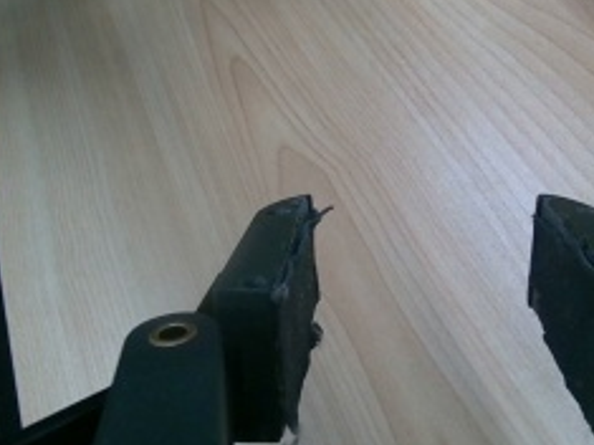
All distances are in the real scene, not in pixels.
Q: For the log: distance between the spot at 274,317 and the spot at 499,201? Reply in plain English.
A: Estimated: 13.6 cm.
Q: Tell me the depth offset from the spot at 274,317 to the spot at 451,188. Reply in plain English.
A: The gap is 12.0 cm.
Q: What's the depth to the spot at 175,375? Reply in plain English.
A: 6.5 cm.
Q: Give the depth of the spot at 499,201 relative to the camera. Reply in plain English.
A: Approximately 18.5 cm.
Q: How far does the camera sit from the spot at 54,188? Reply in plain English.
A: That's 25.7 cm.
